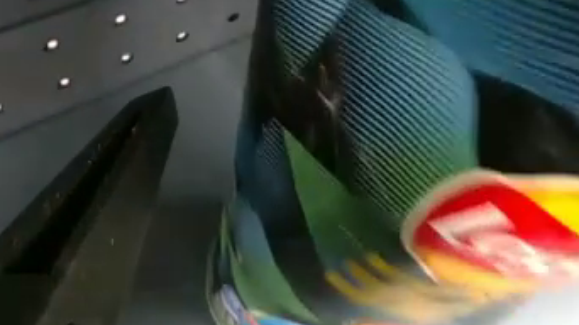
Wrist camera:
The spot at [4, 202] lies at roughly twenty centimetres from the camera.
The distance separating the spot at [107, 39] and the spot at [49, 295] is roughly fourteen centimetres.
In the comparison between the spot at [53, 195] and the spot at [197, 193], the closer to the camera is the spot at [53, 195].
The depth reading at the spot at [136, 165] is ten centimetres.
